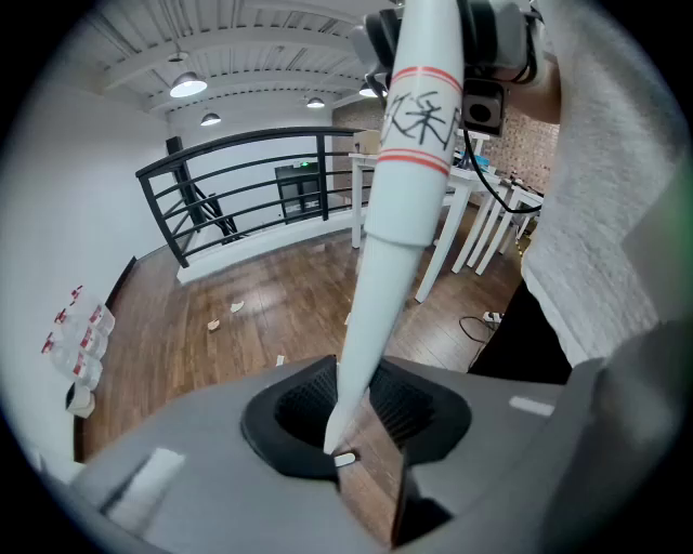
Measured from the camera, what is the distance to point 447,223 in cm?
66.8

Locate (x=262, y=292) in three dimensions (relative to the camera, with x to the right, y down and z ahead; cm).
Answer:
(-61.2, 13.3, 104.7)

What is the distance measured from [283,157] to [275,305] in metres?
1.169

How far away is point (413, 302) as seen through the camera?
1014mm

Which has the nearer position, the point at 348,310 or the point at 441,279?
the point at 348,310

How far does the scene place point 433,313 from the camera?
95.0 cm

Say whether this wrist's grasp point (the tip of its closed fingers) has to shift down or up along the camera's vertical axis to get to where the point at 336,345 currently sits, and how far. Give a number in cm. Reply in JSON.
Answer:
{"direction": "down", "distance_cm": 31.7}

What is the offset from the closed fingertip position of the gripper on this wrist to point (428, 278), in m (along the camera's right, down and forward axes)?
(0.429, -0.024, 0.768)

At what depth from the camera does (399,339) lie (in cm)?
82.6

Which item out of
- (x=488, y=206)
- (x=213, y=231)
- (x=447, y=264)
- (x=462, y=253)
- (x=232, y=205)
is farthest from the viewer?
(x=232, y=205)

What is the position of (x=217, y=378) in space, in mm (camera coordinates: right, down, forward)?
(-671, 526, 600)

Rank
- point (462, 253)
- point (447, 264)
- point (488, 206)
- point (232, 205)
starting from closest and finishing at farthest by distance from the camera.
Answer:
point (488, 206)
point (462, 253)
point (447, 264)
point (232, 205)

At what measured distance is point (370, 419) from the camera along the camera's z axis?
1.777 ft

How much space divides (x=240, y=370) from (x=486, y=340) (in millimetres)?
1372

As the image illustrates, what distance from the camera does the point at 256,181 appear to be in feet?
15.924

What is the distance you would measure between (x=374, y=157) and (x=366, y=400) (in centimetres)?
123.5

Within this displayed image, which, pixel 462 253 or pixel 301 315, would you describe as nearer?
pixel 301 315

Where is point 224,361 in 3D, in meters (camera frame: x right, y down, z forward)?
(-0.661, 0.464, 0.669)

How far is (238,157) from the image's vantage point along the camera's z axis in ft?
13.207

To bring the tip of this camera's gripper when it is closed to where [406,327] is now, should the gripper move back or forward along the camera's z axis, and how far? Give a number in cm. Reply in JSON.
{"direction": "forward", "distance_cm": 77.1}

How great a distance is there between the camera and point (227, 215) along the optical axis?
112.5 centimetres

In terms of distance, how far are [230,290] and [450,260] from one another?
73.38 inches

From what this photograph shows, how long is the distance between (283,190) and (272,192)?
74.6 centimetres

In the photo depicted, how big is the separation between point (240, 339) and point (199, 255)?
3.523 ft

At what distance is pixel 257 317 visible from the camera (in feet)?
2.925

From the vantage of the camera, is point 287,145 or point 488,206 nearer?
point 488,206

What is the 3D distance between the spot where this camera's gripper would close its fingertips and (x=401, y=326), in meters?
0.859
